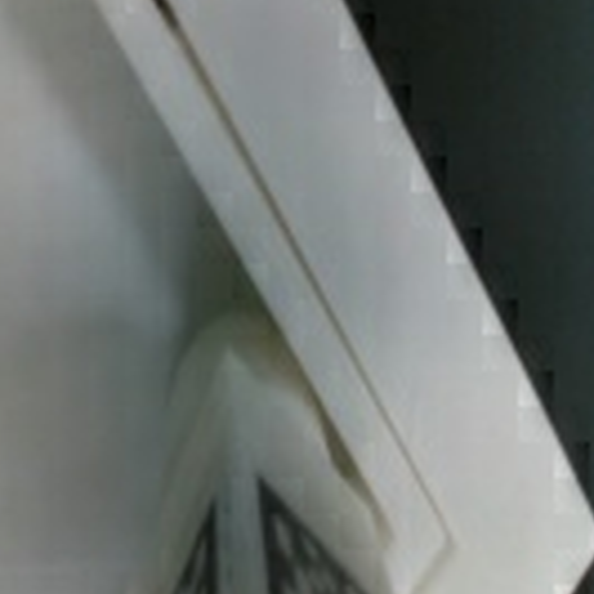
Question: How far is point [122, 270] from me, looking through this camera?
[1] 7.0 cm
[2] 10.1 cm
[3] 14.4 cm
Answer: 3

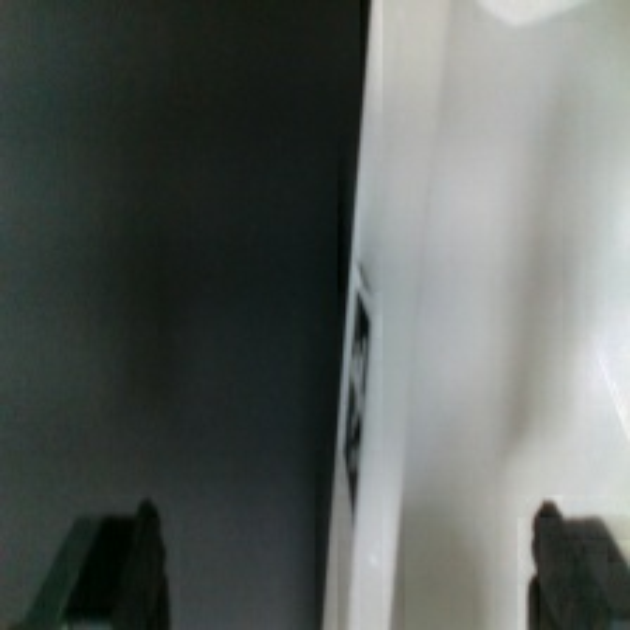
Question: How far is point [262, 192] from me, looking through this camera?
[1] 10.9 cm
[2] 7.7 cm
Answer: 1

